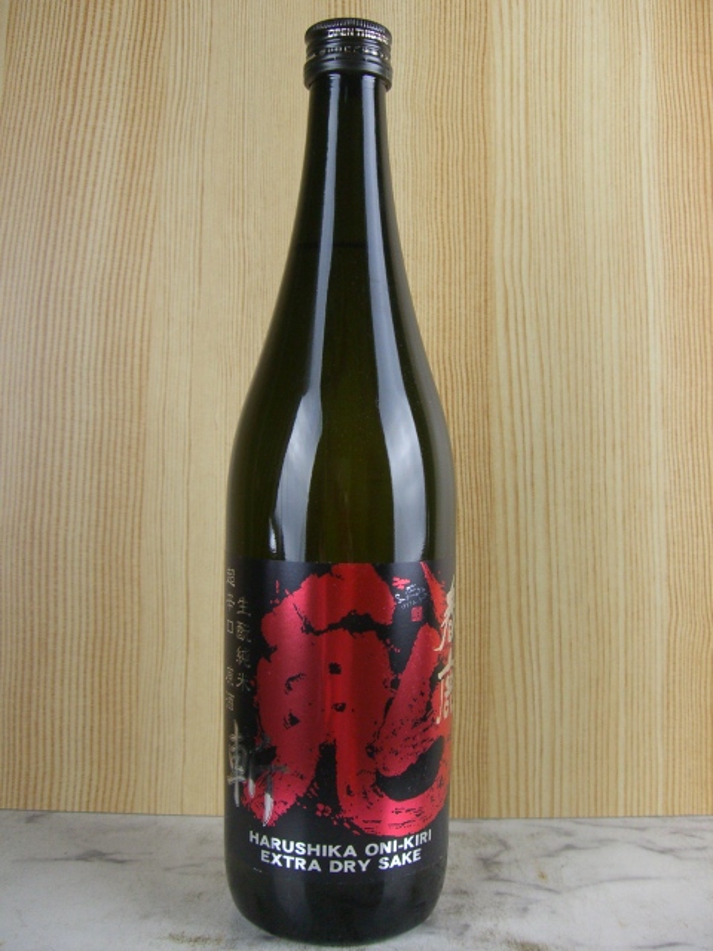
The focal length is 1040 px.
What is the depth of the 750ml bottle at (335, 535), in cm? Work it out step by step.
Opposite edges: (341, 17), (335, 943)
True size: about 31.2 cm
Size in pixels = sqrt((341 - 335)^2 + (943 - 17)^2) = 926 px
Distance = focal length * true size / size in pixels = 1040 * 31.2 / 926 = 35.0 cm
